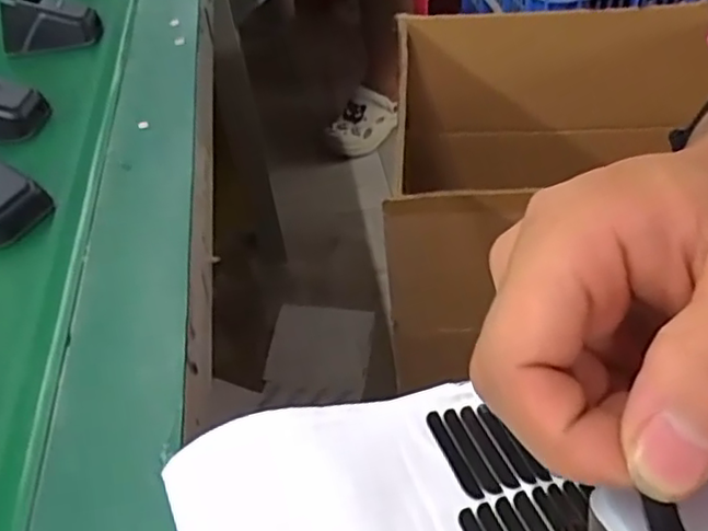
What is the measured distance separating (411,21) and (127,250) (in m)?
0.587

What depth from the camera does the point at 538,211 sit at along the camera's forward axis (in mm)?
160

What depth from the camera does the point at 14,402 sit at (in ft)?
1.025

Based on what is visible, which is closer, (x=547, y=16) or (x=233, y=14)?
(x=547, y=16)

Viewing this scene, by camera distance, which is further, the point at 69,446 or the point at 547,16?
the point at 547,16

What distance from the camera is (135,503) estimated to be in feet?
0.864

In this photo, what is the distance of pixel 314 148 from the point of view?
1767 mm

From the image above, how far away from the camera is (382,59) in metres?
1.544

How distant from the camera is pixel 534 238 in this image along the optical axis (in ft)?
0.519

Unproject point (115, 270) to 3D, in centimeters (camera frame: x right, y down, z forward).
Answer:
(-11.6, 0.2, 34.6)

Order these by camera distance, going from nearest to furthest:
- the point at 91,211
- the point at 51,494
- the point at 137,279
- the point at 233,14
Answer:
the point at 51,494 → the point at 137,279 → the point at 91,211 → the point at 233,14

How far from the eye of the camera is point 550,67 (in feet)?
2.806

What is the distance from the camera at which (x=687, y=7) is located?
805mm

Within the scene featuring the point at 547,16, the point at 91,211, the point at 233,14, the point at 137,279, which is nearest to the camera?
the point at 137,279

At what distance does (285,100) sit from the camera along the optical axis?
5.874ft

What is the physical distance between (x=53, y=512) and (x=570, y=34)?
30.35 inches

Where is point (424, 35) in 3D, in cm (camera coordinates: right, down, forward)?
(8.6, -28.2, 82.3)

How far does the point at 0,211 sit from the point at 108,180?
6.1 cm

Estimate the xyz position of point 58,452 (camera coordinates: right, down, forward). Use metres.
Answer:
(-0.114, 0.071, 0.280)

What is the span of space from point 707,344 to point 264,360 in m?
1.103

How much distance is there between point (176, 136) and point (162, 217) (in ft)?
0.261

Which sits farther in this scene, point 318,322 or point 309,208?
point 309,208

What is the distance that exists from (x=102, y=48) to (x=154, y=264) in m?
0.294
